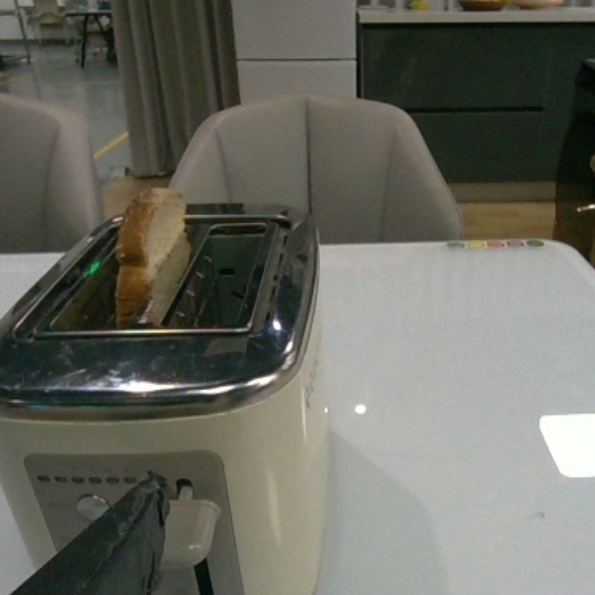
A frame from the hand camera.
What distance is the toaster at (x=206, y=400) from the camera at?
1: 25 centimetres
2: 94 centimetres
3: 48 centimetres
1

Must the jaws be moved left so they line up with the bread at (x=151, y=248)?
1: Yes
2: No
1

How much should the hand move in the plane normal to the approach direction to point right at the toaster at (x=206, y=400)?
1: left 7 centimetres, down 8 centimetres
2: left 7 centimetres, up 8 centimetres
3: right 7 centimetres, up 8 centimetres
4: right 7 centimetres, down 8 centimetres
1

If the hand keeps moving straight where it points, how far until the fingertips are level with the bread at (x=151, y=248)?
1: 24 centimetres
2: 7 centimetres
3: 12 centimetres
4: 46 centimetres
1

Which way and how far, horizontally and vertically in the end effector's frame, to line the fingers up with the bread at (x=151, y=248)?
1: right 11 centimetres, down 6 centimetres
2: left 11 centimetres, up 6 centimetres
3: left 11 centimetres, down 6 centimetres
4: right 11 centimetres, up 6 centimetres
3

